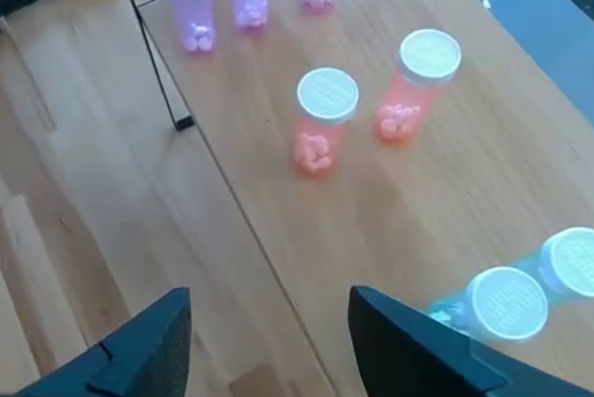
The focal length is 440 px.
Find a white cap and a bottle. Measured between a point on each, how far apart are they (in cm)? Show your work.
White cap: pixel (327, 92), depth ≈ 18.9 cm
Bottle: pixel (429, 54), depth ≈ 19.0 cm
Difference across the image ≈ 4.8 cm
Depth difference = 19.0 - 18.9 = 0.1 cm
Total distance = √(difference across the image² + depth difference²) = √(4.8² + 0.1²) = 4.8 cm
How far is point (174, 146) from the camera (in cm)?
41.5
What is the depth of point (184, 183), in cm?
40.2
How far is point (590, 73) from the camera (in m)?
1.360
